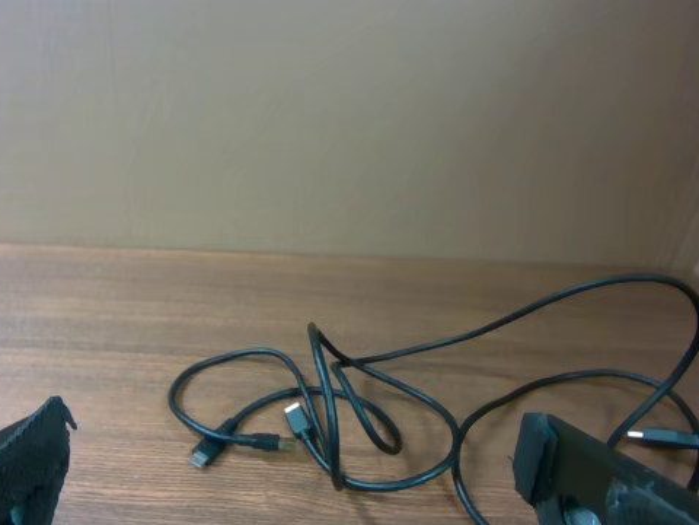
(1) Give the depth of point (38, 244) relative to the camera. (Unit: meters) Answer in a sentence.
Solution: The camera is 0.595 meters from point (38, 244).
(2) Give the depth of point (63, 495) relative to the camera. (Unit: meters) Answer in a sentence.
Solution: The camera is 0.274 meters from point (63, 495).
(3) Give the depth of point (425, 352) relative to the camera. (Unit: meters) Answer in a sentence.
Solution: The camera is 0.455 meters from point (425, 352).
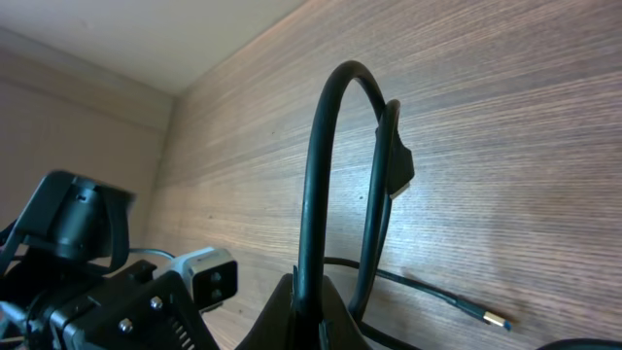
(4) Give the depth of point (418, 42) relative to the camera. (Unit: meters) Answer in a sentence.
Solution: The camera is 0.308 meters from point (418, 42).
(5) Give the depth of point (84, 120) relative to the camera. (Unit: meters) Answer in a sentence.
Solution: The camera is 0.781 meters from point (84, 120).
(6) Give the depth of point (25, 113) relative to the camera. (Unit: meters) Answer in a sentence.
Solution: The camera is 0.713 meters from point (25, 113).
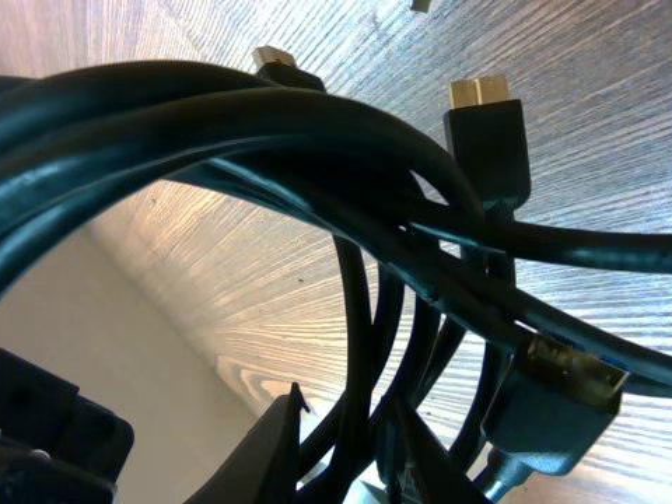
(7) Give the depth of point (290, 233) relative to the camera. (Unit: meters) Answer in a sentence.
Solution: The camera is 0.297 meters from point (290, 233).
(8) Give the depth of point (500, 336) relative to the camera. (Unit: meters) Answer in a sentence.
Solution: The camera is 0.075 meters from point (500, 336).
(9) Give the depth of point (109, 262) relative to the camera. (Unit: meters) Answer in a sentence.
Solution: The camera is 0.760 meters from point (109, 262).
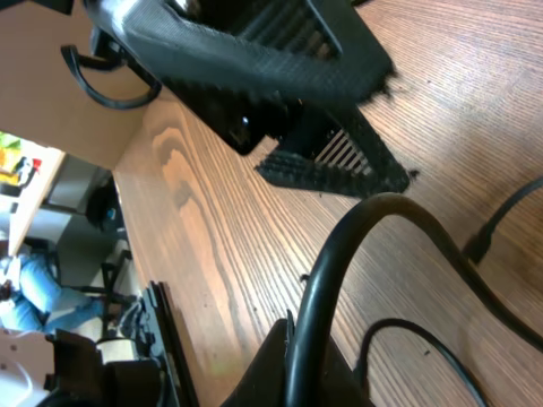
(10) Give the depth of point (144, 193) relative to the camera. (Unit: meters) Answer in a sentence.
Solution: The camera is 0.689 meters from point (144, 193).
(11) Give the depth of point (498, 157) relative to the camera. (Unit: meters) Answer in a sentence.
Solution: The camera is 0.246 meters from point (498, 157).
(12) Give the depth of point (208, 60) relative to the camera. (Unit: meters) Answer in a sentence.
Solution: The camera is 0.105 meters from point (208, 60).
